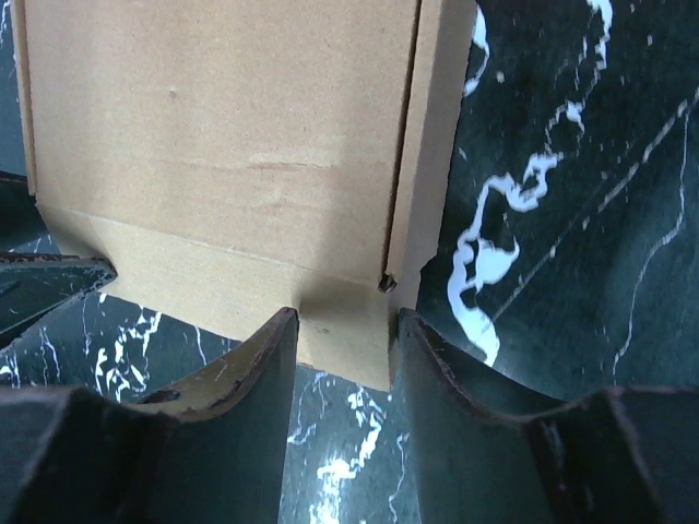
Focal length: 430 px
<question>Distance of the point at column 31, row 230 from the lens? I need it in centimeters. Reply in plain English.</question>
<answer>From the viewpoint of this photo, the point at column 31, row 230 is 22.1 centimeters away.</answer>
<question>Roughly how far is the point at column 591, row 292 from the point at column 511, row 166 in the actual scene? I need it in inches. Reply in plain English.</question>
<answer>The point at column 591, row 292 and the point at column 511, row 166 sit about 2.1 inches from each other.</answer>
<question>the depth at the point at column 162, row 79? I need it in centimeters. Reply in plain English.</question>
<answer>The range from the camera to the point at column 162, row 79 is 14.9 centimeters.</answer>
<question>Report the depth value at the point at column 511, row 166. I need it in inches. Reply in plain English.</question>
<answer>The point at column 511, row 166 appears at a camera distance of 6.2 inches.</answer>
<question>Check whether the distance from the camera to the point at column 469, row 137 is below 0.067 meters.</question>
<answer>no</answer>
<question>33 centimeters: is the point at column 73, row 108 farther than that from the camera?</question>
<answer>no</answer>
